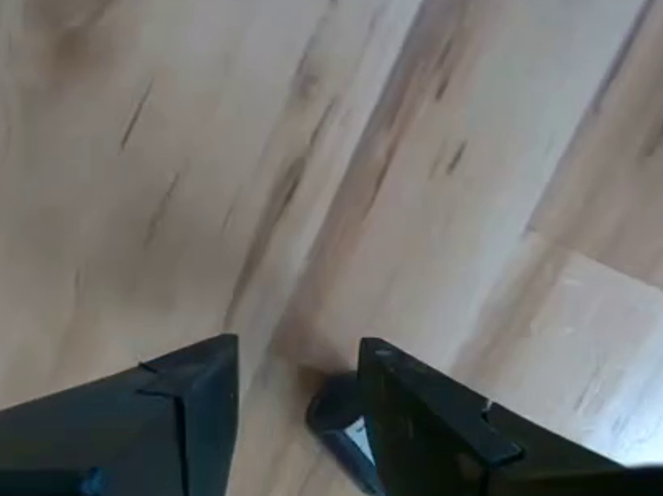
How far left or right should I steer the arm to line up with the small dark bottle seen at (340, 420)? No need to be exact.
0.01 metres right.
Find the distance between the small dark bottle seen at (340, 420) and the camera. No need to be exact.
0.12 metres.
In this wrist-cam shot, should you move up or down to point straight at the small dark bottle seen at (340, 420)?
Down.
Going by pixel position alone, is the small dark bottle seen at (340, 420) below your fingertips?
Yes.
